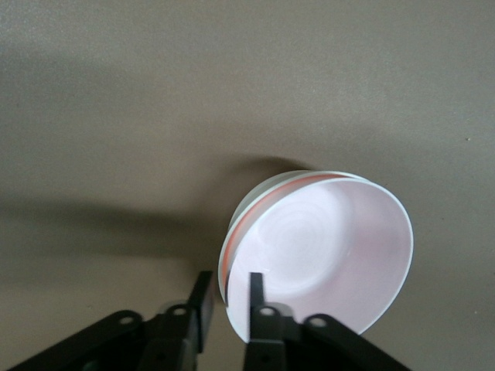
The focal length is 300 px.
Operator: How much do I need to move up or down, in my own frame, to center the gripper on the pink bowl located at (326,254)? Give it in cm. Roughly is fine. Don't use digits.
Robot: Up one centimetre
Operator: For the pink bowl located at (326,254), what's the left/right correction for the gripper? Give it in cm. Roughly is fine. Don't use digits.
Robot: Right seven centimetres
Operator: How far should the end effector advance along its axis to be level with the pink bowl located at (326,254)? Give it in cm. Roughly is fine. Don't use digits.
Robot: Five centimetres
